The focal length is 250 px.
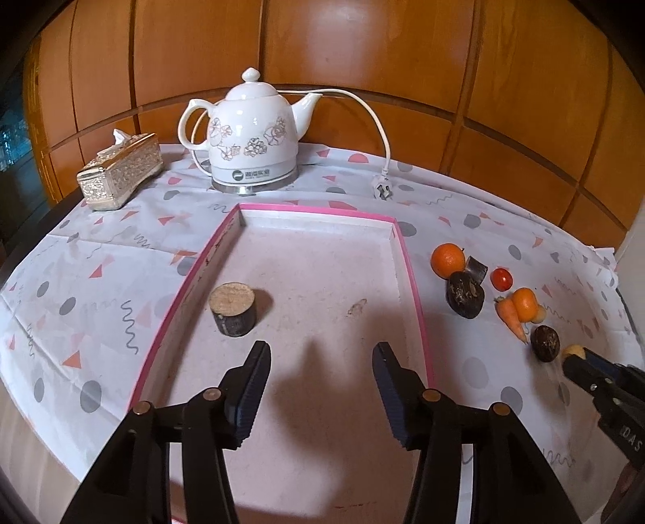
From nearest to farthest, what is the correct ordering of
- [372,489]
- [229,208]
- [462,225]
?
[372,489] → [229,208] → [462,225]

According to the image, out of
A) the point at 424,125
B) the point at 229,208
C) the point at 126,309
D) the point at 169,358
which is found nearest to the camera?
the point at 169,358

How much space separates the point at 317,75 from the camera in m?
0.335

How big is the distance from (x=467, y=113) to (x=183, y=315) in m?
0.534

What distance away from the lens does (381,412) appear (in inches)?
5.87

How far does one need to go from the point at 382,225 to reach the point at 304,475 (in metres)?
0.250

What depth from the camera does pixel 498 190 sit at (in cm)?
40.9

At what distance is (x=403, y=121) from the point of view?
0.372 m

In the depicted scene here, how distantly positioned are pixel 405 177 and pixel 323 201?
0.704ft

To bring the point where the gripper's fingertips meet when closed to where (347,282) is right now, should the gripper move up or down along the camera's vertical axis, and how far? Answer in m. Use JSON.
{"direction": "up", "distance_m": 0.034}

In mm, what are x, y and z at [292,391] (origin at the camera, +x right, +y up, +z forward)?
(-19, -75, 157)

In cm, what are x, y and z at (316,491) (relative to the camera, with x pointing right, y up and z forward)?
(-0.3, -12.7, 10.9)

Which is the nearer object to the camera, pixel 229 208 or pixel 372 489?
pixel 372 489

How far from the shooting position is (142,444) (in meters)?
0.045

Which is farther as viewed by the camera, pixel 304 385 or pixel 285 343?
pixel 285 343

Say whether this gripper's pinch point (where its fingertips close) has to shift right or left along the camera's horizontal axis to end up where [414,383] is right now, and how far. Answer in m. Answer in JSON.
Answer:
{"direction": "right", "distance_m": 0.035}

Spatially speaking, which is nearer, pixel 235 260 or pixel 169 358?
pixel 169 358

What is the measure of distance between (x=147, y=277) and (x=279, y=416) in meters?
0.201

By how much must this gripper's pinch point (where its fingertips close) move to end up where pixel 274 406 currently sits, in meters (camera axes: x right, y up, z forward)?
(-0.030, -0.049, 0.017)

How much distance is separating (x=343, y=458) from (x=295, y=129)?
0.401 meters

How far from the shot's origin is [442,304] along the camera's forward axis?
0.224m

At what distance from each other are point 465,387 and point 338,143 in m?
0.447

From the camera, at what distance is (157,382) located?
13.6cm

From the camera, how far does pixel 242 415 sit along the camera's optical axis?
0.225 feet

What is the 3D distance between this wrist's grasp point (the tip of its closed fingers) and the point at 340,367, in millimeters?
52

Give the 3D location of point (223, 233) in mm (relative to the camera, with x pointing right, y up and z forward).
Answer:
(-101, 49, 241)

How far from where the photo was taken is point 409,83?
0.314 m
